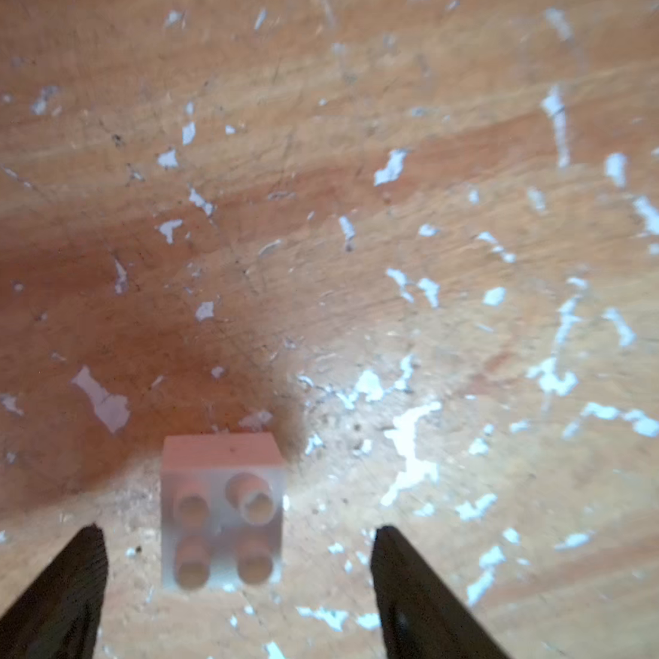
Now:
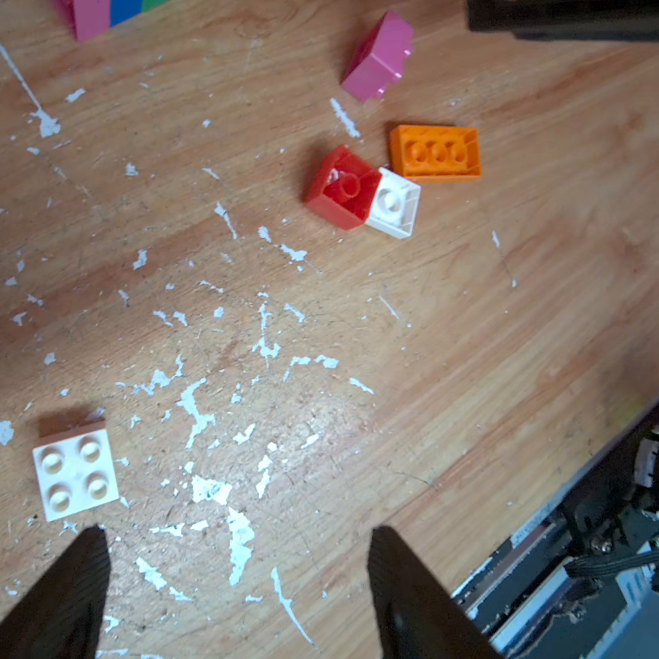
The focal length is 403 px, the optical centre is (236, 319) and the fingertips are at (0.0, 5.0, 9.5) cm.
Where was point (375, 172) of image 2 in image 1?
out of view
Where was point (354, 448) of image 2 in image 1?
[635, 569]
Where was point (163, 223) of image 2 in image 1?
[445, 107]
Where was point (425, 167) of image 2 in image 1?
out of view
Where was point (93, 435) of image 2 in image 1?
[257, 472]
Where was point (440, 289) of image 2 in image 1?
out of view
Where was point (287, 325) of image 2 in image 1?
[599, 347]
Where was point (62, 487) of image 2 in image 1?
[199, 542]
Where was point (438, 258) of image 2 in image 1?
out of view
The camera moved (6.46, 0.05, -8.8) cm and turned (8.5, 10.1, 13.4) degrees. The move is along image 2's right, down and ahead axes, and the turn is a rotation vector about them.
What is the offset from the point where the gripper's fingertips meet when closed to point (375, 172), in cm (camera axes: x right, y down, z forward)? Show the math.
Match in image 1: out of view, so can't triangulate
Depth ≈ 23.2 cm
Right of the camera ≈ 8.0 cm
Down from the camera ≈ -7.9 cm
From the fingertips = (right, down, depth) − fingertips = (8.0, -7.9, 23.2) − (0.0, 5.0, 9.5) = (8.0, -12.9, 13.7) cm
Would closing now pinch that exact spot? no
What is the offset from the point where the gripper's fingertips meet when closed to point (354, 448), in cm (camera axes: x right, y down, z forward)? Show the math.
Match in image 1: (635, 569)
Lens distortion: small
Corrected for the turn = (635, 569) rotated by (-8.5, -10.1, -13.4) degrees = (586, 523)
Disparity in x = 586 − 354 = 232 px
Pixels from centre = 586 − 236 = 350 px
Depth = (focal length × move right − pixels from centre × move ahead) ÷ disparity = (403 × 6.46 − 350 × (-8.8)) ÷ 232 = (2603.38 − (-3080)) ÷ 232 = 5683.38 ÷ 232 = 24.5 cm
Right of the camera ≈ 7.2 cm
Down from the camera ≈ 7.4 cm
From the fingertips = (right, down, depth) − fingertips = (7.2, 7.4, 24.5) − (0.0, 5.0, 9.5) = (7.2, 2.4, 15.0) cm
Would closing now pinch that exact spot? no
